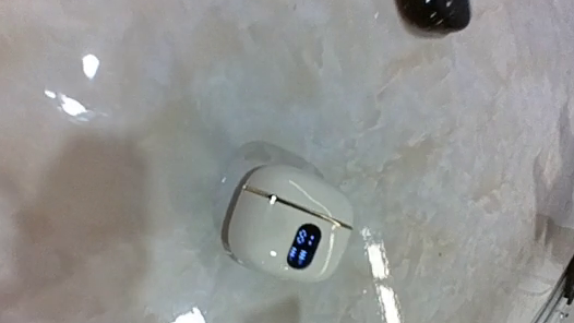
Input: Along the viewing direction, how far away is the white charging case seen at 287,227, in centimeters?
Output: About 14.3 cm.
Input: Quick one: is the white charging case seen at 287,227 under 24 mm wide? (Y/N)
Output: N.
